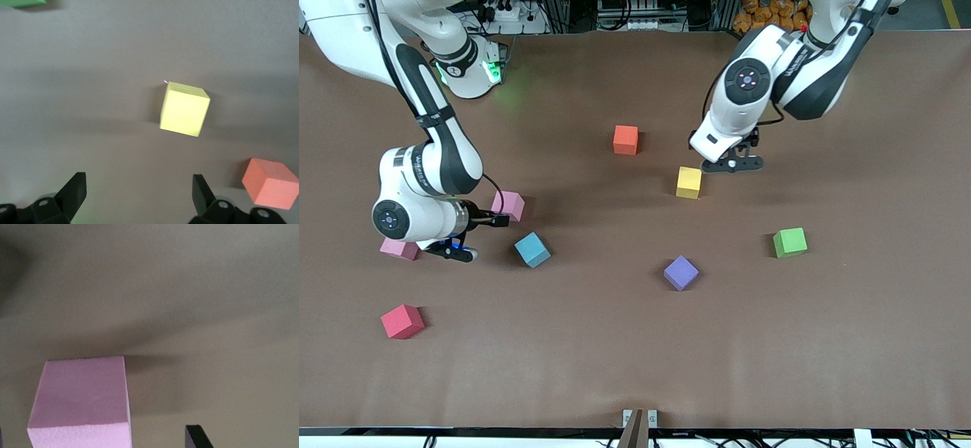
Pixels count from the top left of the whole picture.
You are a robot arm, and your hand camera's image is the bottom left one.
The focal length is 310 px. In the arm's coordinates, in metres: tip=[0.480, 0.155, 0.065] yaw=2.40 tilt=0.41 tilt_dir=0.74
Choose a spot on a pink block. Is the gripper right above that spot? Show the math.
Pink block: at (84, 419)
Where the gripper would land: (103, 350)
Gap right in the picture: about -0.007 m
Gap up in the picture: about -0.007 m
Picture right, in the arm's axes = (cos(yaw), sin(yaw)) = (cos(2.40), sin(2.40)) = (-0.737, 0.675)
Picture up, in the arm's axes = (-sin(yaw), cos(yaw)) = (-0.675, -0.737)
Move = gap right * picture right + gap up * picture up = -0.007 * (-0.737, 0.675) + (-0.007) * (-0.675, -0.737) = (0.010, 0.000) m
New position = tip + move = (0.480, 0.155) + (0.010, 0.000) = (0.490, 0.155) m
Distance to move = sqrt(0.010^2 + 0.000^2) = 0.010 m
Lined up (within 0.02 m)? 0.010 < 0.02, so yes
